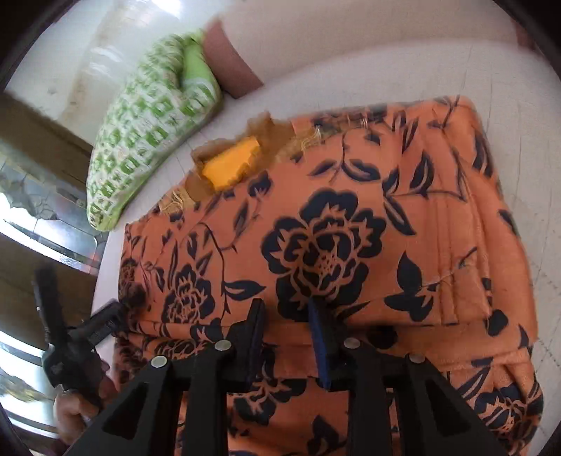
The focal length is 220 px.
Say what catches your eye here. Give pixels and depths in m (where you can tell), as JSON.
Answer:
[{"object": "backrest", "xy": [316, 39]}, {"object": "reddish-brown cushion", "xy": [228, 67], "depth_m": 0.320}]

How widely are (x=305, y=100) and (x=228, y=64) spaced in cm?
22.2

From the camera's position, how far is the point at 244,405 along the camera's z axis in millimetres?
119

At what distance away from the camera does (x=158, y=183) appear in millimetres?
415

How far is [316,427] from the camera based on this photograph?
9.2 centimetres

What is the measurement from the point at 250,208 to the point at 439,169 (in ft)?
0.472

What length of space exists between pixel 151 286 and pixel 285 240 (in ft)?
0.602

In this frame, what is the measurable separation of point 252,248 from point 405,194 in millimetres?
112

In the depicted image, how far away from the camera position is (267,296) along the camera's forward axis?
5.53 inches

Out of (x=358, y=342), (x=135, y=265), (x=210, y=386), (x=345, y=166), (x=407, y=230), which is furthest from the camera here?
(x=135, y=265)

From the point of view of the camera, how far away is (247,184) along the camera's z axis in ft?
0.617

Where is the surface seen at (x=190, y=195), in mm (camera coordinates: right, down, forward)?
(-117, -65, 250)

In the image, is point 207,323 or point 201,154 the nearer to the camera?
point 207,323

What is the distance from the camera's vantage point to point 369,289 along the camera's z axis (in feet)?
0.355

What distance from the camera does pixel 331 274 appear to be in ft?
0.406

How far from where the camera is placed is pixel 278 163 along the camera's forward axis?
17.7cm

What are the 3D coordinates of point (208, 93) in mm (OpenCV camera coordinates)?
(-141, -287, 314)

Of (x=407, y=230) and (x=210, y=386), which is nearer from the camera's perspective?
(x=210, y=386)
